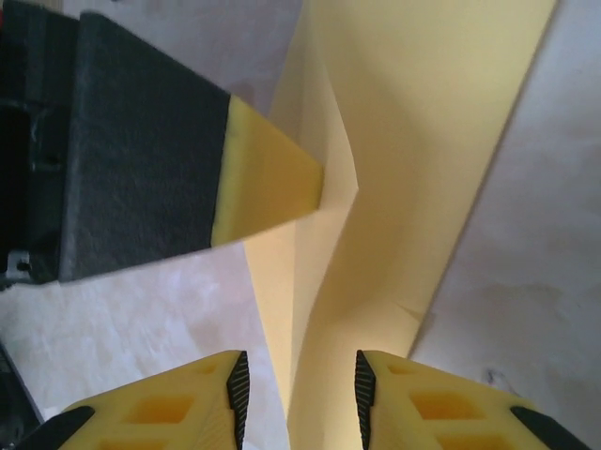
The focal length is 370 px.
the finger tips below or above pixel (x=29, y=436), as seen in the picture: Above.
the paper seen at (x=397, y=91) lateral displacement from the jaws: Right 3 centimeters.
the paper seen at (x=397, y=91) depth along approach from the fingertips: 7 centimeters.
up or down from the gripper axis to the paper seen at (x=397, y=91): Up.
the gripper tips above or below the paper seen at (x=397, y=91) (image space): Below.
